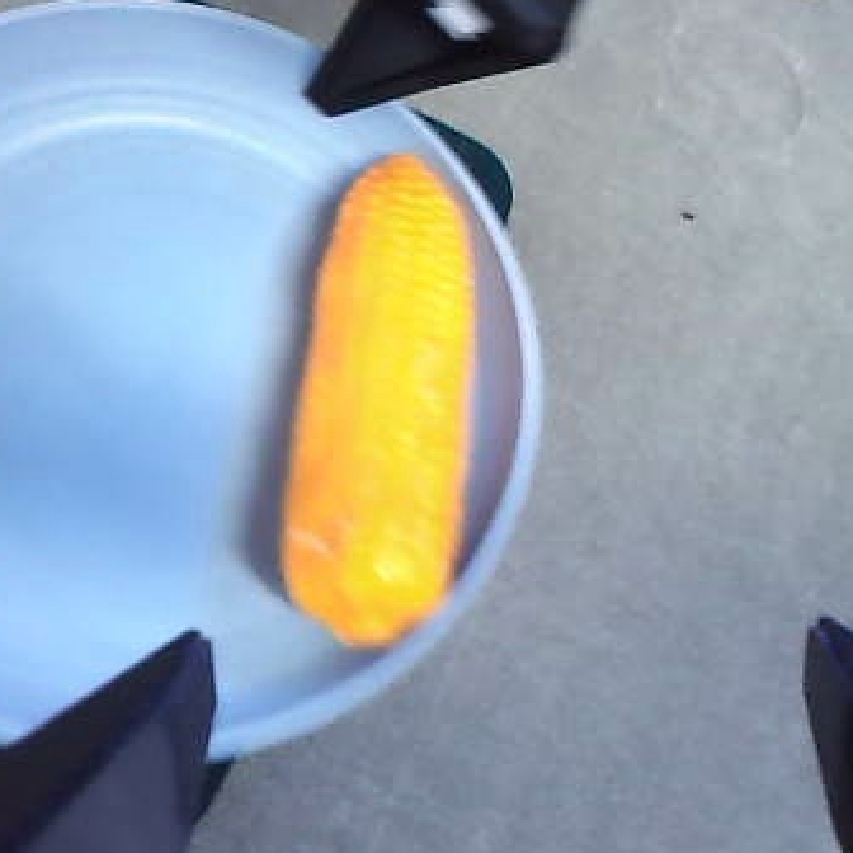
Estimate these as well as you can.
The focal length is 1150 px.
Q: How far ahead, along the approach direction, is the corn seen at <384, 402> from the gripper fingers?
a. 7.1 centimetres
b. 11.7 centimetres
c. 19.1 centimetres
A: c. 19.1 centimetres
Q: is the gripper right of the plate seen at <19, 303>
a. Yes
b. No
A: a. Yes
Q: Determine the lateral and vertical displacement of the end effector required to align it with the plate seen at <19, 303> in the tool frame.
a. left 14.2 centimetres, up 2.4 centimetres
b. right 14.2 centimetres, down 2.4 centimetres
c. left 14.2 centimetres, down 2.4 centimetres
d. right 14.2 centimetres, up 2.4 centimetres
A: c. left 14.2 centimetres, down 2.4 centimetres
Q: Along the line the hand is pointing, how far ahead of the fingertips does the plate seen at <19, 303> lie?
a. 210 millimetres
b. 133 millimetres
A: a. 210 millimetres
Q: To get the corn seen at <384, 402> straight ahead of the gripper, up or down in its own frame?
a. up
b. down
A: b. down
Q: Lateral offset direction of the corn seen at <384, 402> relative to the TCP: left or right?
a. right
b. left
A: b. left
